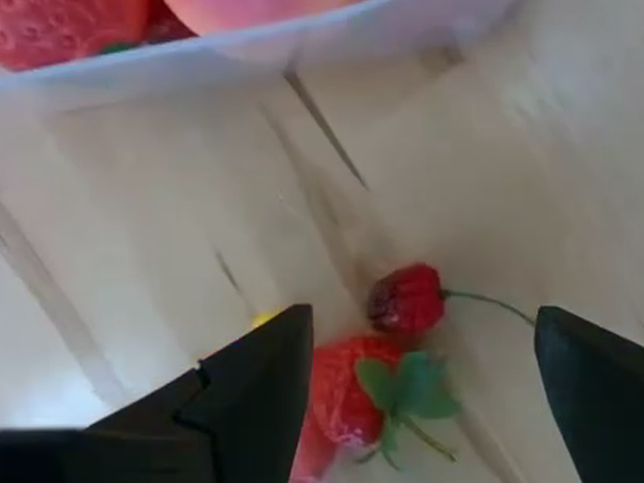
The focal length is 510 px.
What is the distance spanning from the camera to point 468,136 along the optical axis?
14.0cm

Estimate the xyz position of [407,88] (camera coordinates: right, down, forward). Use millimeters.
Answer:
(25, -44, 144)

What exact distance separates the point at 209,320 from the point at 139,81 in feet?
0.271

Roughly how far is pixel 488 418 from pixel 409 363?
0.111ft

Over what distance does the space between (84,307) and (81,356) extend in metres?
0.020

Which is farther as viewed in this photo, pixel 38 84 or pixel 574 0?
pixel 38 84

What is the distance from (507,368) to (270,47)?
0.114 m

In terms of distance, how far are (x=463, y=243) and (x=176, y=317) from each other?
103 millimetres

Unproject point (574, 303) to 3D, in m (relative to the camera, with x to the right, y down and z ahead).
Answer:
(0.072, 0.018, 0.137)

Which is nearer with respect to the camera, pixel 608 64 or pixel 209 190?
pixel 608 64

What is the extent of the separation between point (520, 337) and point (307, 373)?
0.074 metres

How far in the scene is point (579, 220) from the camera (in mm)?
133

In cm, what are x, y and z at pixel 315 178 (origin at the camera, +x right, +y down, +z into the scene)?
(-0.1, -2.0, 15.8)

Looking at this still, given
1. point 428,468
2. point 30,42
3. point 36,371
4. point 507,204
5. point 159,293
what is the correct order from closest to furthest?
point 30,42
point 507,204
point 428,468
point 159,293
point 36,371

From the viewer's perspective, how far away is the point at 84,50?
0.120 meters

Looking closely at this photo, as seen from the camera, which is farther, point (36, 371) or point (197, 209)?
point (36, 371)

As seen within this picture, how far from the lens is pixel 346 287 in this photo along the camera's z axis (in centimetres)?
16.0

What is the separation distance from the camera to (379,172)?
0.493 feet

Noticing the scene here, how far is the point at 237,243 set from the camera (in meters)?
0.170

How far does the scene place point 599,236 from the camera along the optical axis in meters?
0.131

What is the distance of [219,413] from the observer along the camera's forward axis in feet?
0.208

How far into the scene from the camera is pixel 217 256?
17.4 cm

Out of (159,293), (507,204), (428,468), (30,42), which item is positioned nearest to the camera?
(30,42)
